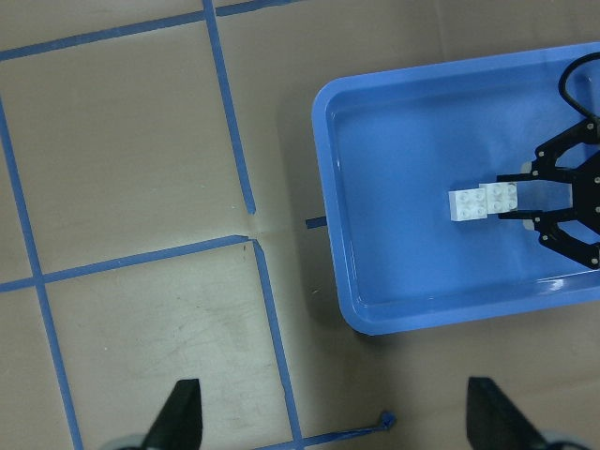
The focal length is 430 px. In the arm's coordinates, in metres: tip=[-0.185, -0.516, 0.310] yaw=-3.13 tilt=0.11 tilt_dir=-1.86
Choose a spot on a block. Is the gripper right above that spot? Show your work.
Block: at (467, 203)
Spot straight below the gripper: (307, 275)
Error right in the image: about 0.168 m
Error up in the image: about 0.075 m
Image right, in the arm's axes = (cos(yaw), sin(yaw)) = (cos(-3.13), sin(-3.13)) = (-1.000, -0.012)
Image up, in the arm's axes = (-sin(yaw), cos(yaw)) = (0.012, -1.000)
Move = error right * image right + error up * image up = 0.168 * (-1.000, -0.012) + 0.075 * (0.012, -1.000) = (-0.167, -0.077) m
Goal = tip + move = (-0.185, -0.516) + (-0.167, -0.077) = (-0.352, -0.593) m
Distance to move = sqrt((-0.167)^2 + (-0.077)^2) = 0.184 m
Lined up (within 0.02 m)? 0.184 >= 0.02, so no
